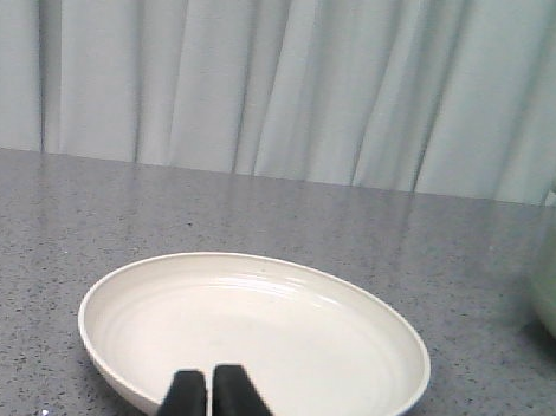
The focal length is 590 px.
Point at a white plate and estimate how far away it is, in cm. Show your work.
Position in the image: (335, 363)
Edge pixels: (81, 308), (427, 384)
Span in pixels = sqrt((427 - 81)**2 + (384 - 308)**2) = 354 px
Actual span ~ 18.8 cm
Depth = focal length * actual span / span in pixels = 590 * 18.8 / 354 = 31.3 cm
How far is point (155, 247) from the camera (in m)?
0.504
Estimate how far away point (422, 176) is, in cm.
77.5
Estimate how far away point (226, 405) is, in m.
0.098
